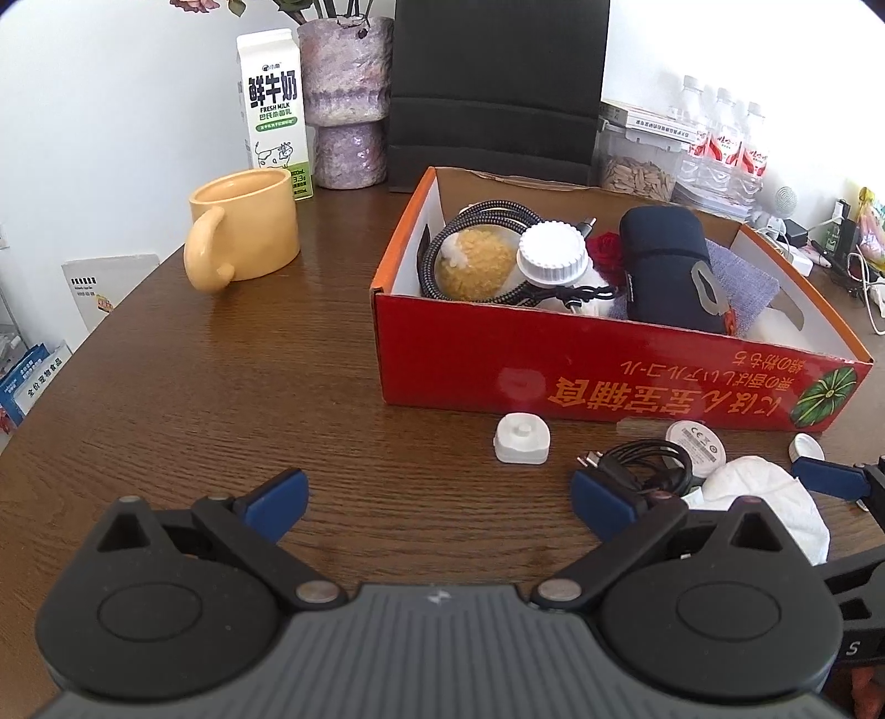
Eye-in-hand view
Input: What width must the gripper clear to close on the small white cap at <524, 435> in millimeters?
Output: 28
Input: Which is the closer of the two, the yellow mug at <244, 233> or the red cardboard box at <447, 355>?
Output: red cardboard box
